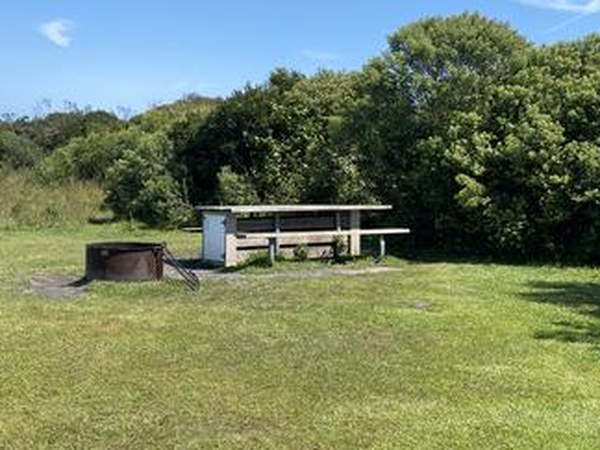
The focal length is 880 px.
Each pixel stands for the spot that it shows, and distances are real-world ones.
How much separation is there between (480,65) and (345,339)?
9.35m

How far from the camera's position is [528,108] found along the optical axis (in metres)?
13.5

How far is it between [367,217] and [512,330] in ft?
27.6

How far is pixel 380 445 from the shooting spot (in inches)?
176

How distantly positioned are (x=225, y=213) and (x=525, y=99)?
535 centimetres

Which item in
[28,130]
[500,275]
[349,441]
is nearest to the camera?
[349,441]

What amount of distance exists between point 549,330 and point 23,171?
86.8 feet

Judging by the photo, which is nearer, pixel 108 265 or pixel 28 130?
pixel 108 265

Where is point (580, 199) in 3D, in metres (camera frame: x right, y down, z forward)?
(4.05, -0.38, 12.85)

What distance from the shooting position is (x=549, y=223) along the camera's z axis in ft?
43.7

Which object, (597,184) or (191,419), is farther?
(597,184)

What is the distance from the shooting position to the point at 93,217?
67.3 ft

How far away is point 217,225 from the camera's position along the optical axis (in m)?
12.0

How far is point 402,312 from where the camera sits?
8370mm

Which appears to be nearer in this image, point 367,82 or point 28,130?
point 367,82

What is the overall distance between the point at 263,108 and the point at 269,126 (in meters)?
0.48

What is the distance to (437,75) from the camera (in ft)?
50.2

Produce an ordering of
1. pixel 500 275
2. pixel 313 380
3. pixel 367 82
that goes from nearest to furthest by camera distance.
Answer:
1. pixel 313 380
2. pixel 500 275
3. pixel 367 82

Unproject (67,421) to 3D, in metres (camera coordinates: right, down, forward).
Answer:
(-1.26, 1.06, 4.75)

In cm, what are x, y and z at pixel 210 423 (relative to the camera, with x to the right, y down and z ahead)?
(-49, 107, 478)

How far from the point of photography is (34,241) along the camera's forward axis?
1561 cm

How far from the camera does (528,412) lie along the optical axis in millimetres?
5131

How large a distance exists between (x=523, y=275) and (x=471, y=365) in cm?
578
